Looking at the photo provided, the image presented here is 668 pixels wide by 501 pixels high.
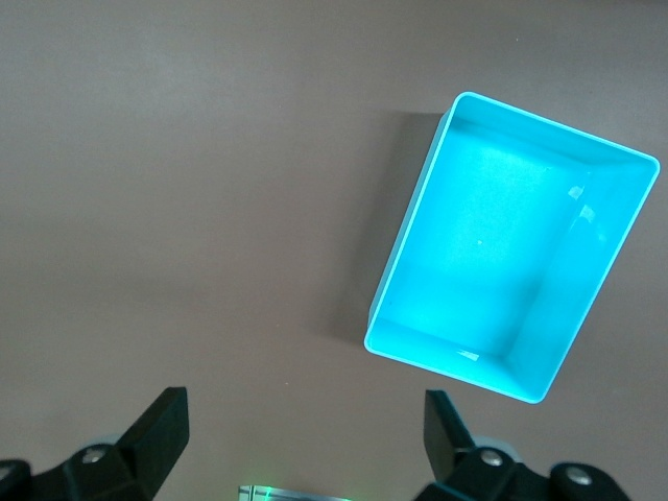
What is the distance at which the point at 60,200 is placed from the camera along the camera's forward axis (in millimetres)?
577

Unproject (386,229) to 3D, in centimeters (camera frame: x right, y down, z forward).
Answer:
(7.1, -3.3, 57.0)

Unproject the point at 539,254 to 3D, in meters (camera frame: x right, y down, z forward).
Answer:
(0.286, 0.003, 0.568)

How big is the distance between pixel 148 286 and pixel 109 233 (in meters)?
0.095

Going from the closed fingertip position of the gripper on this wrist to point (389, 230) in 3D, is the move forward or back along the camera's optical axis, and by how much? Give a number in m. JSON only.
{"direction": "forward", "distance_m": 0.406}

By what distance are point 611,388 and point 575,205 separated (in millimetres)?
295

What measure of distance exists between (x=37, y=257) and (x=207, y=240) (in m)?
0.262

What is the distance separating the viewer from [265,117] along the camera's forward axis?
0.542 meters

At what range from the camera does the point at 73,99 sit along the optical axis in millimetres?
545

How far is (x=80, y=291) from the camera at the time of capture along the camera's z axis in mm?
606

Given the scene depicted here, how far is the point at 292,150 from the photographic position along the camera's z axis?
55.1cm

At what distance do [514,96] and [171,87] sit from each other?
1.489ft

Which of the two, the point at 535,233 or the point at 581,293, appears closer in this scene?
the point at 581,293

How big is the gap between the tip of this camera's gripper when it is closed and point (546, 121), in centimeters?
40.7

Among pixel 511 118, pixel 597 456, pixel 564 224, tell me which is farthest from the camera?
pixel 597 456

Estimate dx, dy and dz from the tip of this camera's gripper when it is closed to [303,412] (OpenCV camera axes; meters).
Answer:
(-0.042, 0.195, 0.476)

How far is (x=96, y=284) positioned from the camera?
1.978 feet

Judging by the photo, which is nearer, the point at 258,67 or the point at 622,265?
the point at 258,67

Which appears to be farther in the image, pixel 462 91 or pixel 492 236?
pixel 492 236

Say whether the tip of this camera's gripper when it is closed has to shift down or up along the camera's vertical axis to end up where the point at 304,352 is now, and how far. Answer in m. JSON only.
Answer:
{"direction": "down", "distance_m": 0.093}

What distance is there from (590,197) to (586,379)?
11.05 inches

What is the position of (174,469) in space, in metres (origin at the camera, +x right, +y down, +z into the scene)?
(-0.272, 0.365, 0.672)

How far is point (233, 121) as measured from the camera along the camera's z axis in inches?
21.44

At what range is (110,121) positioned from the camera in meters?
0.550

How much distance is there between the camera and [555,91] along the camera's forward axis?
0.523m

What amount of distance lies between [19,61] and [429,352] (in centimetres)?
67.5

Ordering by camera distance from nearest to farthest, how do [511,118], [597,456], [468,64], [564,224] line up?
[511,118], [468,64], [564,224], [597,456]
